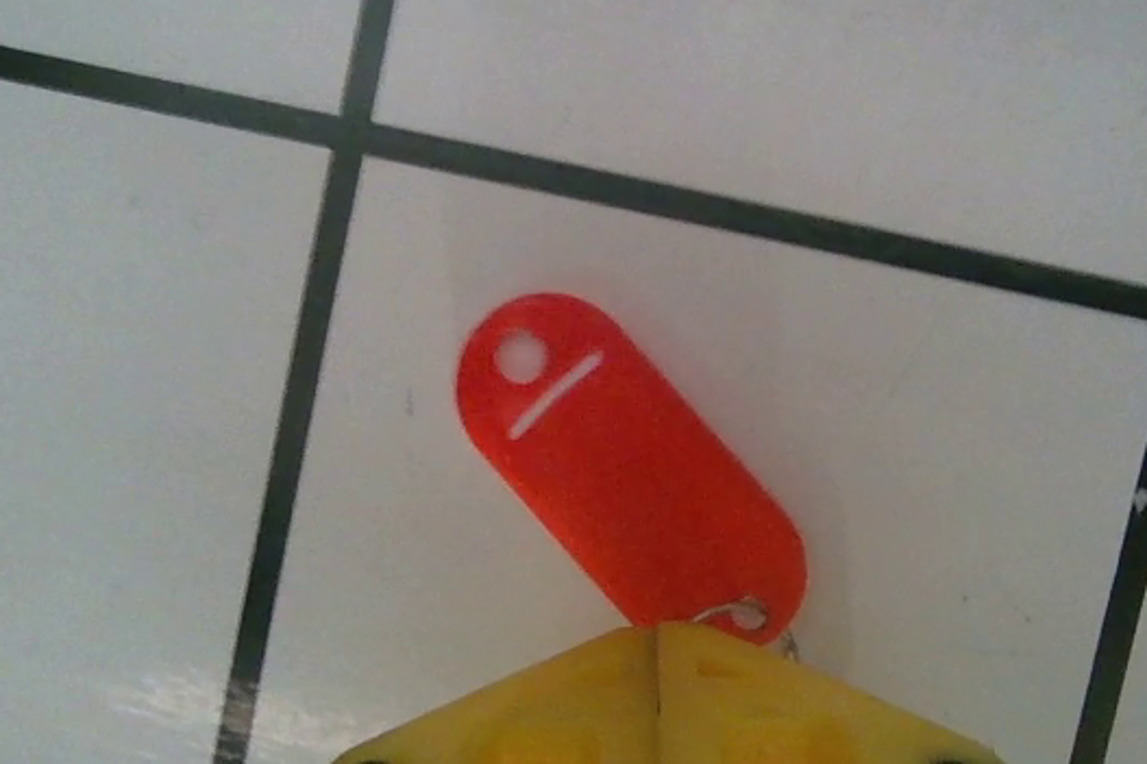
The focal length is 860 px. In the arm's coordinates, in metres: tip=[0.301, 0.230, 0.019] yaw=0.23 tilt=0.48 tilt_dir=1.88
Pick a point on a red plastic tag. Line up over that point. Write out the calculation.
Red plastic tag: pixel (569, 410)
Spot straight below the gripper: (660, 647)
Error right in the image ≈ -0.010 m
Error up in the image ≈ 0.028 m
Image right, in the arm's axes = (cos(yaw), sin(yaw)) = (cos(0.23), sin(0.23)) = (0.974, 0.228)
Image up, in the arm's axes = (-sin(yaw), cos(yaw)) = (-0.228, 0.974)
Move = error right × image right + error up × image up = -0.010 × (0.974, 0.228) + 0.028 × (-0.228, 0.974) = (-0.016, 0.025) m
New position = tip + move = (0.301, 0.230) + (-0.016, 0.025) = (0.285, 0.255) m
Distance to move = √((-0.016)² + 0.025²) = 0.030 m
Lined up before the move (within 0.02 m)? 0.030 ≥ 0.02, so no
